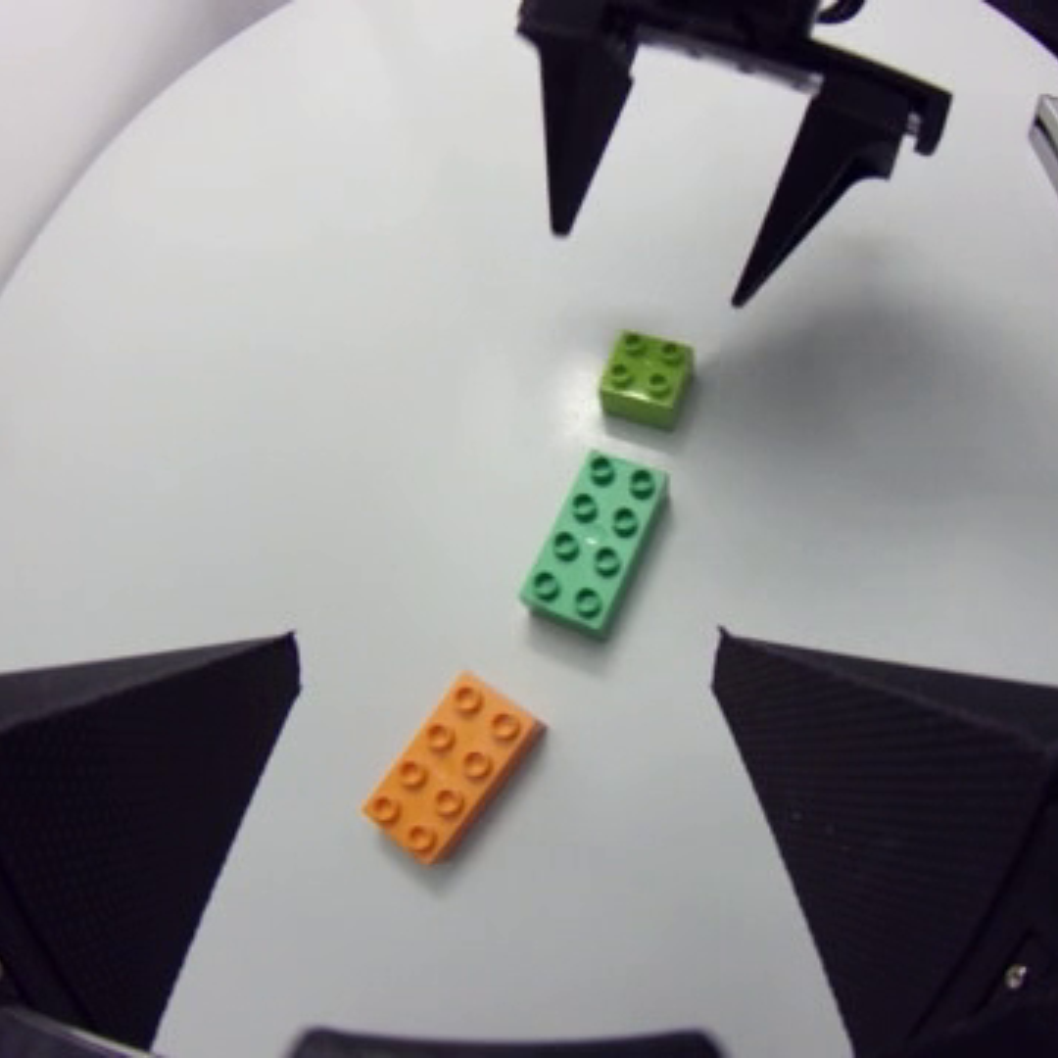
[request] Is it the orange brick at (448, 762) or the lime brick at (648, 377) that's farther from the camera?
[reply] The lime brick is the more distant one.
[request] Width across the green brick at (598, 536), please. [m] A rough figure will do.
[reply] Just about 0.03 m.
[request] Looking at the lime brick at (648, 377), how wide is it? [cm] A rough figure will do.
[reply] That'd be about 4 cm.
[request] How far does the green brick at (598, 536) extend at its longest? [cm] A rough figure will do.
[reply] Probably 6 cm.
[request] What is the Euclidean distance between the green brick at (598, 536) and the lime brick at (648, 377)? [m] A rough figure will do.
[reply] Around 0.07 m.
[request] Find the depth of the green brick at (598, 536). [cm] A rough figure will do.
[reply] I'd say 23 cm.
